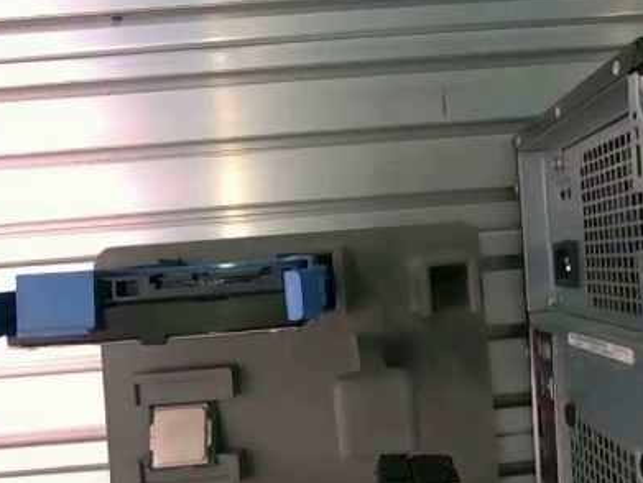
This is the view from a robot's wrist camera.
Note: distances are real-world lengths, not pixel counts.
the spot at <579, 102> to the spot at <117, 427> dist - 29.5 cm
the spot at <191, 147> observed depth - 38.7 cm
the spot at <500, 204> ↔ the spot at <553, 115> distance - 9.0 cm
